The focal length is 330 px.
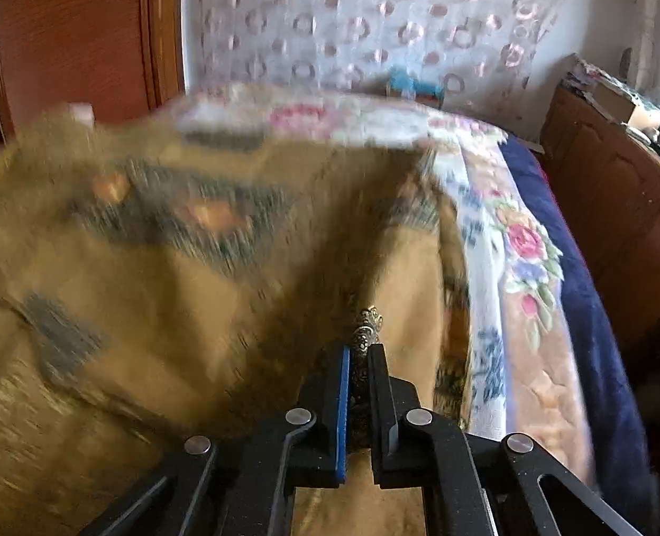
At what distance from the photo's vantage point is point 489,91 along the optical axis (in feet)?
5.194

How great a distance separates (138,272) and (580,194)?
171.5 cm

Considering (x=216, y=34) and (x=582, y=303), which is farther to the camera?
(x=216, y=34)

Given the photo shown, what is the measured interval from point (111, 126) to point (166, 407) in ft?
3.883

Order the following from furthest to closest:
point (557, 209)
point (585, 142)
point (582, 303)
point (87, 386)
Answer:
point (585, 142), point (557, 209), point (582, 303), point (87, 386)

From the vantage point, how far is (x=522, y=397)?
0.449 m

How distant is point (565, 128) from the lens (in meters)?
1.356

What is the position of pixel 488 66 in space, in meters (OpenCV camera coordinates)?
(0.900, -1.187, 1.480)

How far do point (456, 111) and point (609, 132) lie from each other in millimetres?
957

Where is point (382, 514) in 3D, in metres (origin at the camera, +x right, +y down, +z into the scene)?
(0.022, 0.116, 0.120)

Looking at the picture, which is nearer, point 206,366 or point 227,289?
point 206,366

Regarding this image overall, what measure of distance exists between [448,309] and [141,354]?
0.183 meters

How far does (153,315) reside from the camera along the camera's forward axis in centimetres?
17.0

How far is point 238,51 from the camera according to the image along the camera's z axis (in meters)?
1.687

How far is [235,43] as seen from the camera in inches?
64.98

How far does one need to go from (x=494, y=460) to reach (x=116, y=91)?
131.7 centimetres

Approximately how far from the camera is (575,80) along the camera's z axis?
4.081 feet

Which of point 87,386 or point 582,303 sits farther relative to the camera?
point 582,303

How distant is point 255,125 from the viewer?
1059mm

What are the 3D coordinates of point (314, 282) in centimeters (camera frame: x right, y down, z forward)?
(-0.9, 0.9, 20.5)

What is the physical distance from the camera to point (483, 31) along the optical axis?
1339 millimetres

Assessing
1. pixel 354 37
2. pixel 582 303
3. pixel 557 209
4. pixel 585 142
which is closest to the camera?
pixel 582 303

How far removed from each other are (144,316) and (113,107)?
44.99 inches
